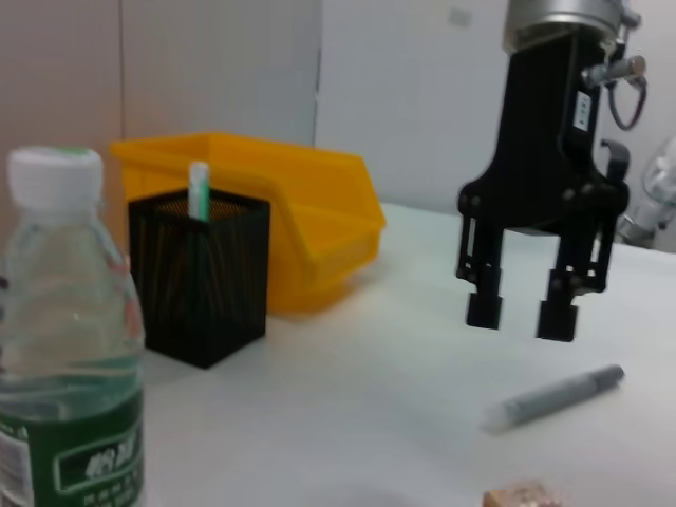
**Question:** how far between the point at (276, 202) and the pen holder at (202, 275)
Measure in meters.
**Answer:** I get 0.106m.

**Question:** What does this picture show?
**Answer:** It shows a robot gripper above a white table that holds a bottle, a black mesh pen holder, a yellow bin and a few small items.

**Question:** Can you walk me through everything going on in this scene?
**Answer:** A black robot gripper hangs over a white table, with a grey marker-like object lying below it and a small tan block near the front edge. On the left are a clear plastic bottle with a green label and a white cap, a black mesh holder with a green-and-white stick in it, and a yellow plastic bin. Behind them is a pale wall or set of panels.

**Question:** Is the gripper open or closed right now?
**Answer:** The gripper is open.

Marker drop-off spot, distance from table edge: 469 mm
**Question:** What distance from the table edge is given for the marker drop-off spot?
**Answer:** The distance given is 469 mm.

